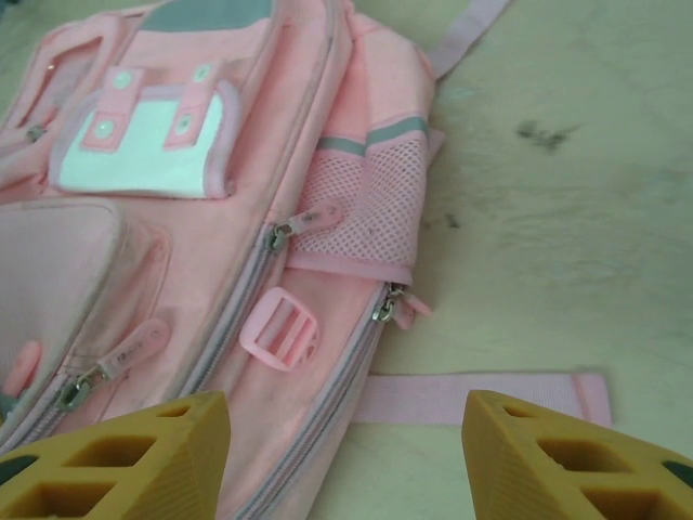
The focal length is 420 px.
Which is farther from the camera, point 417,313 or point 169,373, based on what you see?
point 417,313

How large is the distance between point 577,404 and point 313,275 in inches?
5.58

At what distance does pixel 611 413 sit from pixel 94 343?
23.5cm

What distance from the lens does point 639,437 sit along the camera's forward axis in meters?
0.189

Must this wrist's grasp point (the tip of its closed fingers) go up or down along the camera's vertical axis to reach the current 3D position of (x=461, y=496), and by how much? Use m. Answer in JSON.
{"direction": "down", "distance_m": 0.082}

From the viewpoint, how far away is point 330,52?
0.231 meters

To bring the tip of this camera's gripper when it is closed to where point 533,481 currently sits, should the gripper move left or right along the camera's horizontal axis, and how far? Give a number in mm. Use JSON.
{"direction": "right", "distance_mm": 26}

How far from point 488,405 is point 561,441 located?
0.014 m

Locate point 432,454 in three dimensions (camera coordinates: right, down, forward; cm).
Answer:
(4.4, 10.2, 21.9)

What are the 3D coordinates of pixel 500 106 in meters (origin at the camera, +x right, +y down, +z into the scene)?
(0.098, -0.098, 0.271)

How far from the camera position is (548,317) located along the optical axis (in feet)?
0.720

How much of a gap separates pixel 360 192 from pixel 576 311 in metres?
0.127

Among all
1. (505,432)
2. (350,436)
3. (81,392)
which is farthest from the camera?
(350,436)

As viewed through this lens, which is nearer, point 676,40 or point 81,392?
point 81,392

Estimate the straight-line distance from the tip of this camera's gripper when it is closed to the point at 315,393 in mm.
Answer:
104

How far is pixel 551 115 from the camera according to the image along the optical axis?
0.839 feet

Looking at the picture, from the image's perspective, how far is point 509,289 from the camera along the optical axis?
0.761ft

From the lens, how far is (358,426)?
23.8 centimetres

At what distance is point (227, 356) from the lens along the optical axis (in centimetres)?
18.5

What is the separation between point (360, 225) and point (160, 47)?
7.00 inches

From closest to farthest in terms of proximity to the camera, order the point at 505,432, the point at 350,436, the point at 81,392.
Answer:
the point at 505,432 < the point at 81,392 < the point at 350,436

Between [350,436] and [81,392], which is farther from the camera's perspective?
[350,436]

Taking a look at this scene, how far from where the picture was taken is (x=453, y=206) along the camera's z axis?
0.261m

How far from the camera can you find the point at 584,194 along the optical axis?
0.233 metres

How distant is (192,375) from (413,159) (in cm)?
14.2

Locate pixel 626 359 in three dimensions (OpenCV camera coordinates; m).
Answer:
(0.133, 0.048, 0.200)

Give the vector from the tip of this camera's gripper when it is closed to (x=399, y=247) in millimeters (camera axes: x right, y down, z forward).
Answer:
(22, -41, 103)
